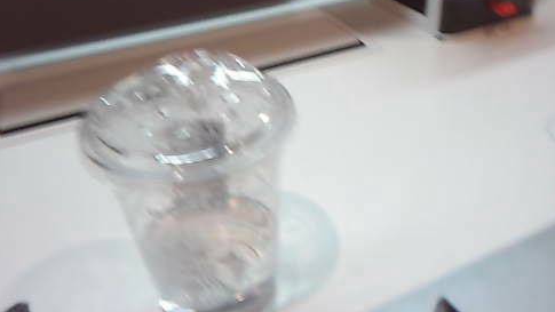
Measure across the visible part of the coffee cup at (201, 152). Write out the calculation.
Real size ≈ 13.8 cm
Edges: (156, 63), (274, 298)
Apparent size = √((274 - 156)² + (298 - 63)²) = 263 px
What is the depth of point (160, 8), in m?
0.59
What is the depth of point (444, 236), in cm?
32.5
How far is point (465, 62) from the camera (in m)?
0.53
